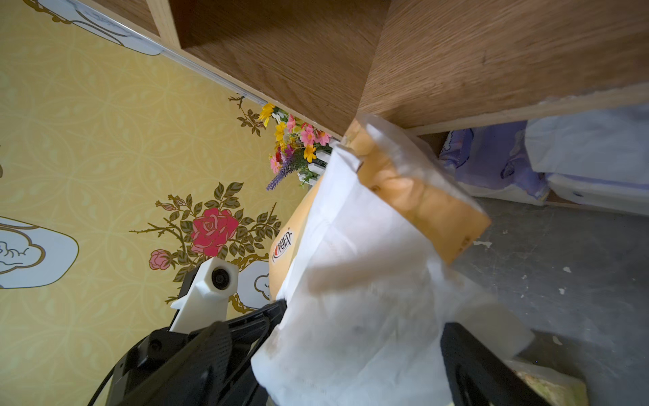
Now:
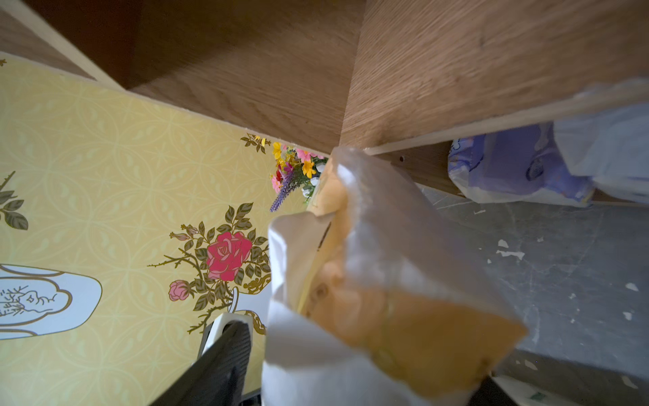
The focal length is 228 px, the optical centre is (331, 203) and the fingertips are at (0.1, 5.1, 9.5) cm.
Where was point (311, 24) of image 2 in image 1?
[341, 20]
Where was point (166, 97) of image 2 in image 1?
[214, 61]
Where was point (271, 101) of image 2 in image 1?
[301, 81]
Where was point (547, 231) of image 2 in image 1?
[511, 226]
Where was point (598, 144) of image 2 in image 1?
[554, 149]
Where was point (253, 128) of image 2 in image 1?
[283, 102]
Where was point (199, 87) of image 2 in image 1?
[243, 57]
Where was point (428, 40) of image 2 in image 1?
[442, 52]
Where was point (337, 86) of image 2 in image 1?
[356, 78]
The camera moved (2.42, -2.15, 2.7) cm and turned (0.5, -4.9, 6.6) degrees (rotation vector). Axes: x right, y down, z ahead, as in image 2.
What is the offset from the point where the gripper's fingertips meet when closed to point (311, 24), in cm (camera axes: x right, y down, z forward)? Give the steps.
Match in image 1: (341, 20)
Lens distortion: small, but non-square pixels can throw off triangulation
Depth by eye ≈ 18.0 cm
Right of the camera ≈ -1.6 cm
Down from the camera ≈ -13.3 cm
Offset = (right, down, depth) - fingertips = (-1.6, -13.3, 18.0) - (0.1, 5.1, 9.5) = (-1.7, -18.4, 8.5) cm
Between the fingers? no
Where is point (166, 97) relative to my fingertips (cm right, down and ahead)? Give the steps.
Match in image 1: (214, 61)
Lens distortion: small
With the camera's turn undone = (214, 61) rotated by (-0.5, 4.9, -6.6) degrees = (224, 82)
Disparity in x = 224 - 166 = 58 px
Pixels from centre = 224 - 331 = -107 px
Depth = (focal length * move right - pixels from centre * move ahead) / disparity = (228 * 2.42 - (-107) * 2.7) / 58 = (551.76 - (-288.9)) / 58 = 840.66 / 58 = 14.5 cm
Right of the camera ≈ -10.5 cm
Down from the camera ≈ -6.3 cm
Offset = (right, down, depth) - fingertips = (-10.5, -6.3, 14.5) - (0.1, 5.1, 9.5) = (-10.6, -11.4, 5.0) cm
Between the fingers? no
